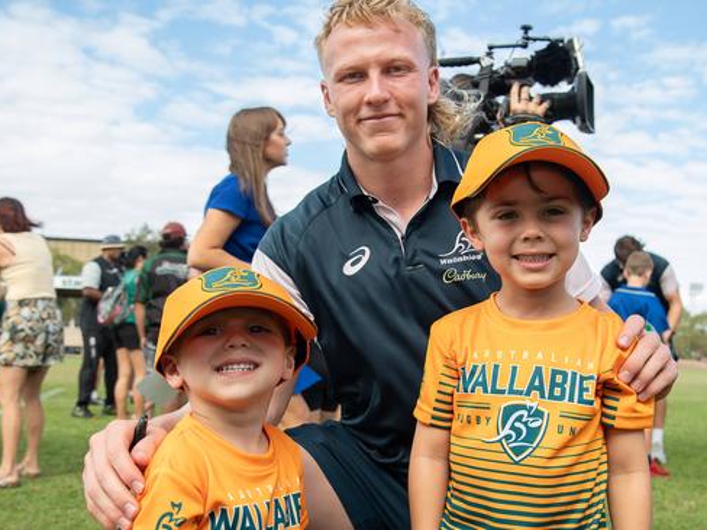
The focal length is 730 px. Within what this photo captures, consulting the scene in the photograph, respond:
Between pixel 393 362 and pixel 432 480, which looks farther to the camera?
pixel 393 362

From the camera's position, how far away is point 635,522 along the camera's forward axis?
186cm

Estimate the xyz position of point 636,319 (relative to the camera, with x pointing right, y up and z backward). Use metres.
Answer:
(0.79, -0.15, -2.00)

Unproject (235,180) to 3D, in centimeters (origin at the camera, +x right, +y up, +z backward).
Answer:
(-69, 49, -425)

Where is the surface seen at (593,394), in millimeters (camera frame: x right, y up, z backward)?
(621, -336, -1868)

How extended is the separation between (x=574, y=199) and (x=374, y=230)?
79cm

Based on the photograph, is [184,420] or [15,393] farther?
[15,393]

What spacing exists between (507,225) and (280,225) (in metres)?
1.04

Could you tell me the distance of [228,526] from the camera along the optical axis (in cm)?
192

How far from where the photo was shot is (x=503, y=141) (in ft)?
6.59

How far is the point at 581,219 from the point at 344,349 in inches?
38.2

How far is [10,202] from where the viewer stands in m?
5.66

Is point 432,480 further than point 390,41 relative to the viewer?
No

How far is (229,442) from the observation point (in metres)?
2.06

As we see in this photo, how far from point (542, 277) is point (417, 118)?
866 mm

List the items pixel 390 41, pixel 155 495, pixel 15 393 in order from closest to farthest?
pixel 155 495 → pixel 390 41 → pixel 15 393

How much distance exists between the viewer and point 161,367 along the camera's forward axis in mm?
2198

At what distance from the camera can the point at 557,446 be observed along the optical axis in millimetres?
1847

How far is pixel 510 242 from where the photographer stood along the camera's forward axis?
6.45ft

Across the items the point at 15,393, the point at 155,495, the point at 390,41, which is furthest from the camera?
the point at 15,393

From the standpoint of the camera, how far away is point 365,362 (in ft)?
8.34

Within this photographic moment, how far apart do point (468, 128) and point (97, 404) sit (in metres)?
9.41

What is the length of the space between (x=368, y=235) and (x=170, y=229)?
486 cm
